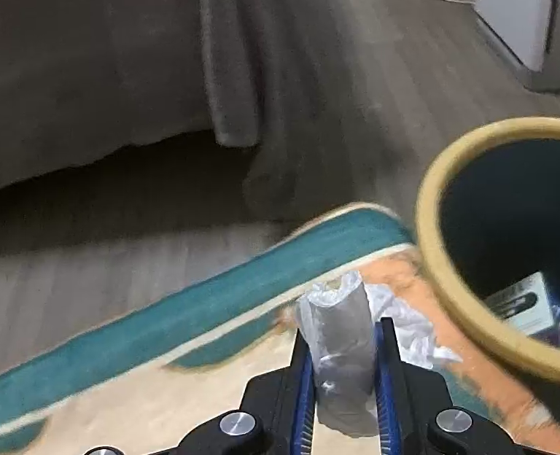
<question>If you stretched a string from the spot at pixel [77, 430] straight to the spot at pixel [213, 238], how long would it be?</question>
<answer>About 45 cm</answer>
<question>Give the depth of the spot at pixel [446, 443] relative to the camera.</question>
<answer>About 7 cm</answer>
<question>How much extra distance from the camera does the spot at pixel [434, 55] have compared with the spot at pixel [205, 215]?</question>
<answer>About 24 cm</answer>
